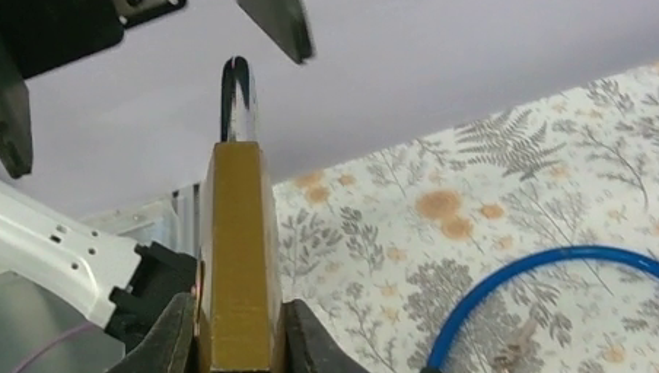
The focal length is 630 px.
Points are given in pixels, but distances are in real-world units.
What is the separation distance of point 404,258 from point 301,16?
0.501 meters

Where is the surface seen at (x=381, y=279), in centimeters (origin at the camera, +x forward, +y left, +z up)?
(62.3, -4.9, -9.1)

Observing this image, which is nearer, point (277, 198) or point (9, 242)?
point (9, 242)

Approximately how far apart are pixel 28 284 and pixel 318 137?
415 mm

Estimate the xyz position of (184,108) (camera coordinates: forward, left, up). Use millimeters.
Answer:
(755, 176, 94)

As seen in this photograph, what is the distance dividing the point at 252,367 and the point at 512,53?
2.479 ft

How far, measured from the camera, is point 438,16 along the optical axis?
0.743 metres

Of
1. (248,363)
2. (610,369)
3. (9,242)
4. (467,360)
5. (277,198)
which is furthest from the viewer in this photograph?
(277,198)

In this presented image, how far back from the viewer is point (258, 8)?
0.174 m

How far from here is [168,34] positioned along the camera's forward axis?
69.5 centimetres

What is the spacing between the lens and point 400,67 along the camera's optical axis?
0.774 metres

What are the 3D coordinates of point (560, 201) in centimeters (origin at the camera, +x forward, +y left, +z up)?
(64.1, -22.0, -1.6)

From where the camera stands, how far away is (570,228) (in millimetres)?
614

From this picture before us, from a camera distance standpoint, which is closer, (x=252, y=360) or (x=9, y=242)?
(x=252, y=360)

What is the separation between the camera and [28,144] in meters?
0.150

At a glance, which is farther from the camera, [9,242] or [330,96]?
[330,96]

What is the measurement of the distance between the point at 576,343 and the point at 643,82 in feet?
1.161

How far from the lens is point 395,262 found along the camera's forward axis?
2.081 ft

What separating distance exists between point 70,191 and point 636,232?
2.119ft

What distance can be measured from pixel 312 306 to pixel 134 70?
339 millimetres

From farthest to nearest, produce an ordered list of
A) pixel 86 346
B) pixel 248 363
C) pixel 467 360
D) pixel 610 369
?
pixel 86 346 > pixel 467 360 > pixel 610 369 > pixel 248 363

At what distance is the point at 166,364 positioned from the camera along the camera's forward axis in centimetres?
9.6

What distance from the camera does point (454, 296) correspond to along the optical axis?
0.587m
